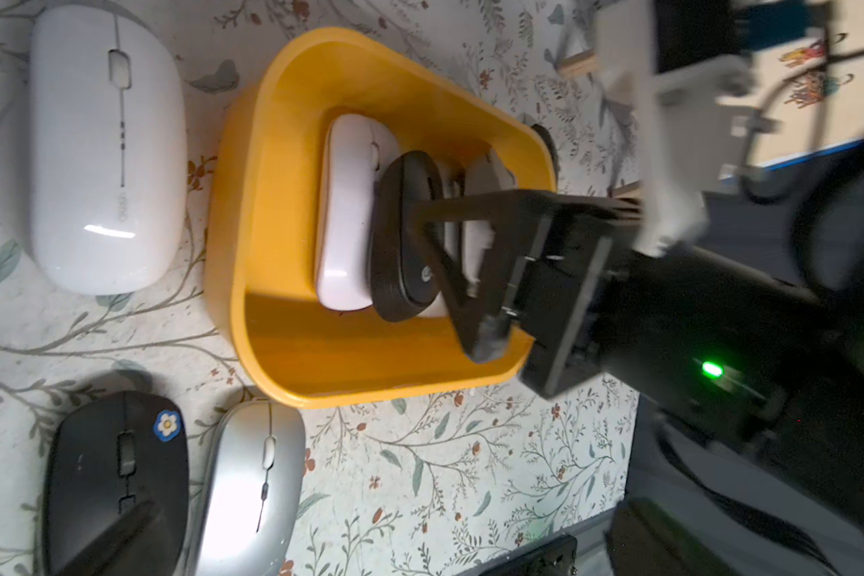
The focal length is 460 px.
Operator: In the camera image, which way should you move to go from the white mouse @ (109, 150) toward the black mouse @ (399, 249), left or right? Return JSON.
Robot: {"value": "right"}
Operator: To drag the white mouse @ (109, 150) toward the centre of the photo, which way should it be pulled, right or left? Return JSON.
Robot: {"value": "right"}
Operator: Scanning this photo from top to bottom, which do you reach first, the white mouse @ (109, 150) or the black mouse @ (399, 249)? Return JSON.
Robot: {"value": "the white mouse"}
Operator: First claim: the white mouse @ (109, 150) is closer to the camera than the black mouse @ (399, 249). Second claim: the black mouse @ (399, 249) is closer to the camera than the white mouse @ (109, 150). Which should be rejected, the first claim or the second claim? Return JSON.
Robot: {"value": "the second claim"}
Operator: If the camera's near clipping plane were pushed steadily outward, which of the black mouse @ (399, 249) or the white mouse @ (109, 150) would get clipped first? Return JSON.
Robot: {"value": "the white mouse"}
